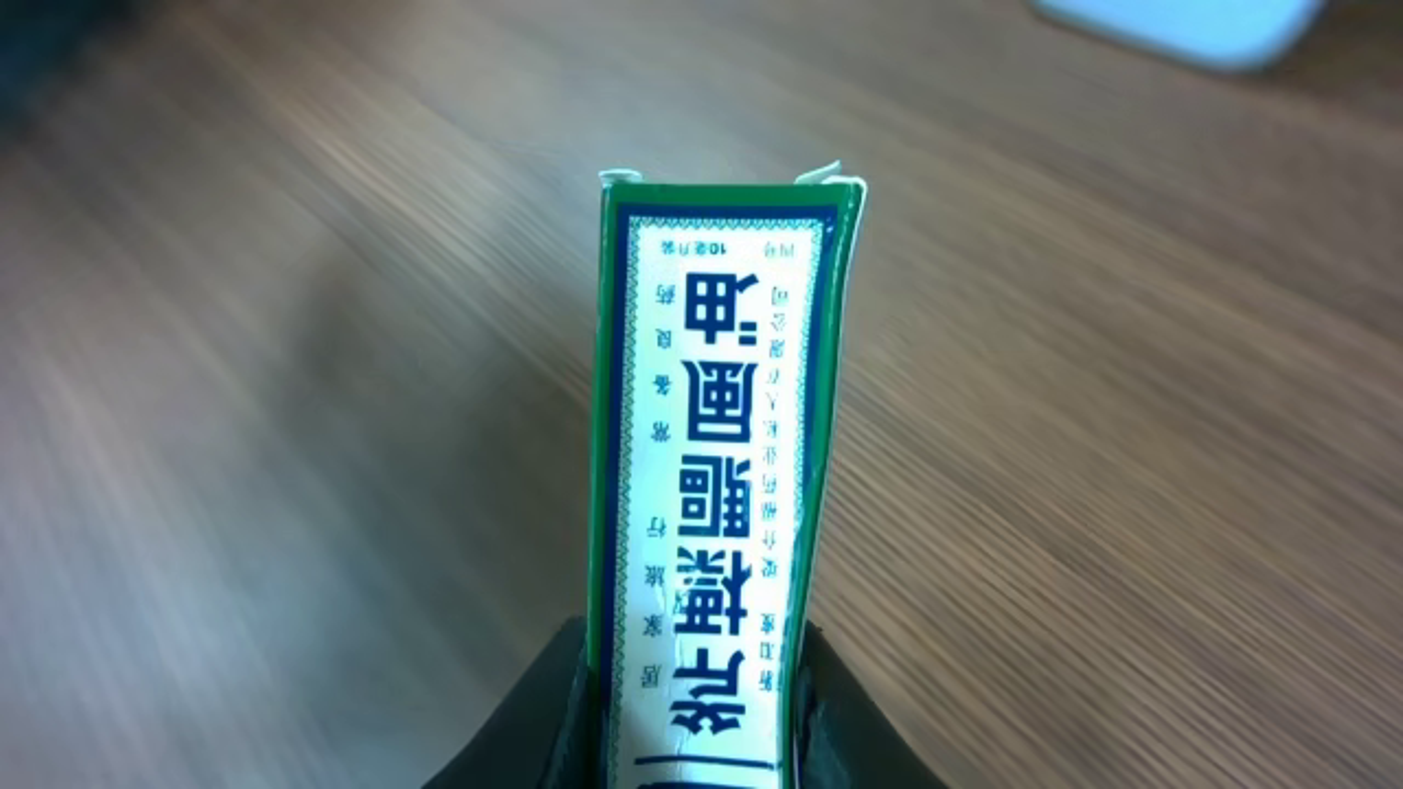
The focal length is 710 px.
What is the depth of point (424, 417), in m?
0.241
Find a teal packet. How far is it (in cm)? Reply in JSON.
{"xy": [724, 255], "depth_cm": 7.9}
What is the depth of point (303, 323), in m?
0.270
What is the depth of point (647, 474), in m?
0.080
